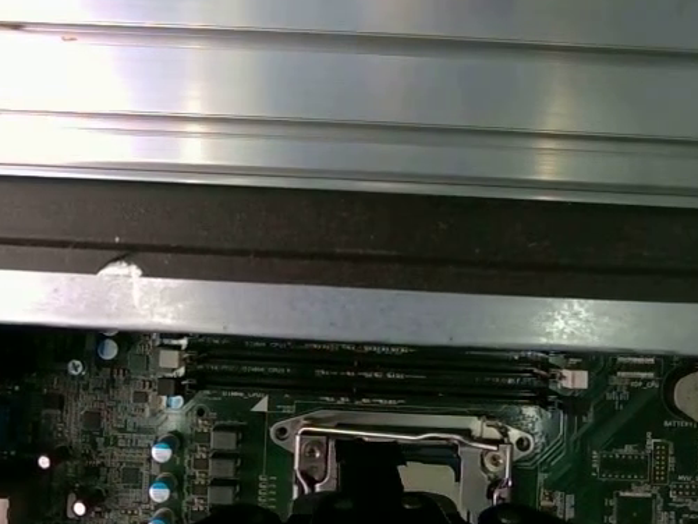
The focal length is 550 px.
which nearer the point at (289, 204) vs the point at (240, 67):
point at (289, 204)
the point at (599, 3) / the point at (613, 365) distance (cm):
15.8
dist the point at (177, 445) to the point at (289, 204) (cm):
17.4
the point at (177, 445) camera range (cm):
21.3
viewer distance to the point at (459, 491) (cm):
20.9
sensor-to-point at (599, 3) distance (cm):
24.3
